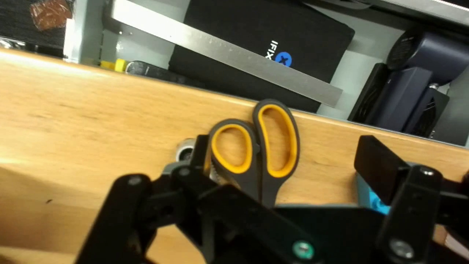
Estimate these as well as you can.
Please work out how wide the scissors is. Reply in plain English.
=> Best guess: 3.0 inches.
What is the direct line distance between the scissors at 259,180 and the black case at 250,23? Reply in plain English.
=> I get 8.7 inches.
Taking depth into account, what's the distance between the blue building block at 370,202 and the metal ruler at 129,13? Reply in plain English.
=> Close to 13.0 inches.
nearer the camera? the metal ruler at 129,13 or the scissors
Reply in plain English.
=> That would be the scissors.
